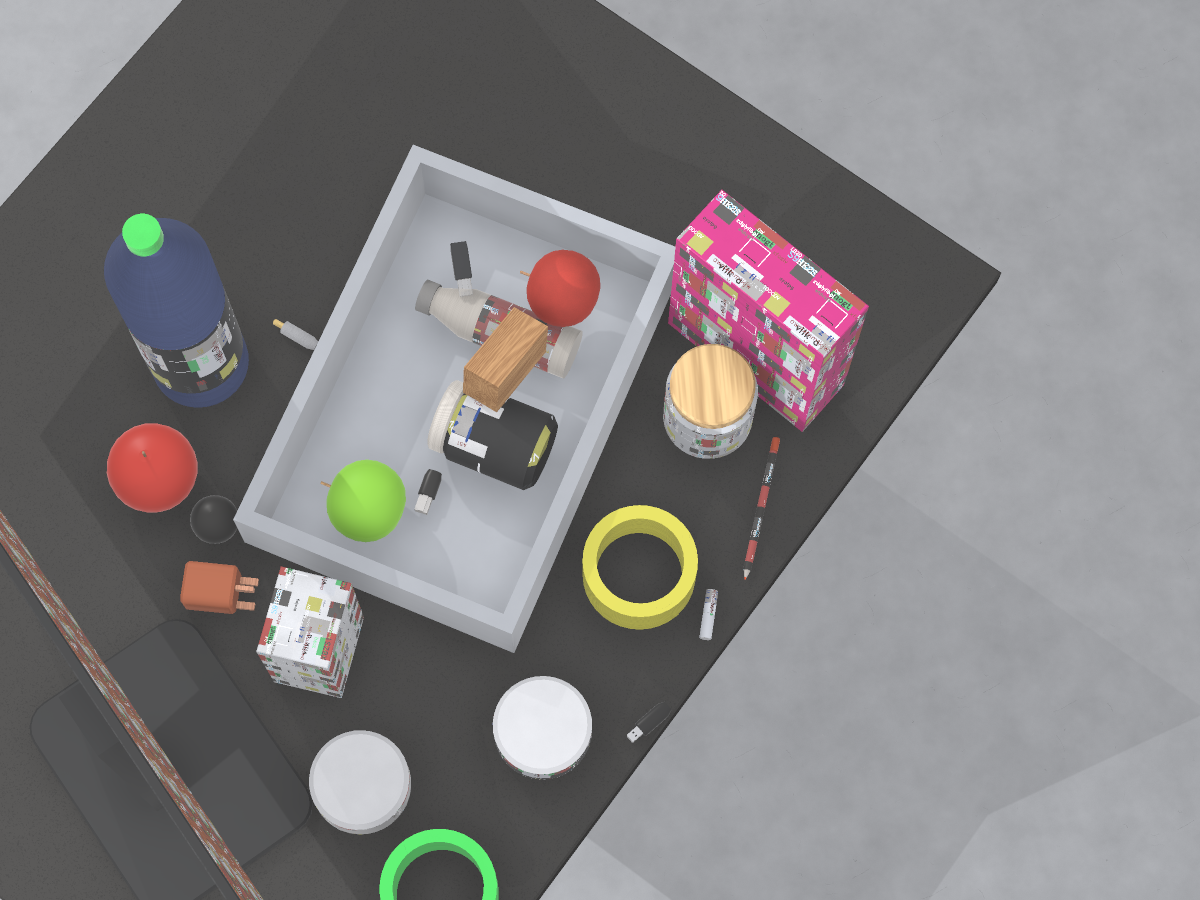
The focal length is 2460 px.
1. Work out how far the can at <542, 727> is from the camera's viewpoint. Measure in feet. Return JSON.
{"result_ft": 6.9}
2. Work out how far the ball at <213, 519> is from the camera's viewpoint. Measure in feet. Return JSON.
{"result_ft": 7.0}
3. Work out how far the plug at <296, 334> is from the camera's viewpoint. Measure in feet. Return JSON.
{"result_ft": 7.3}
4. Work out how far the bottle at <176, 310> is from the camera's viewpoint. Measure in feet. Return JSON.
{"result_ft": 6.5}
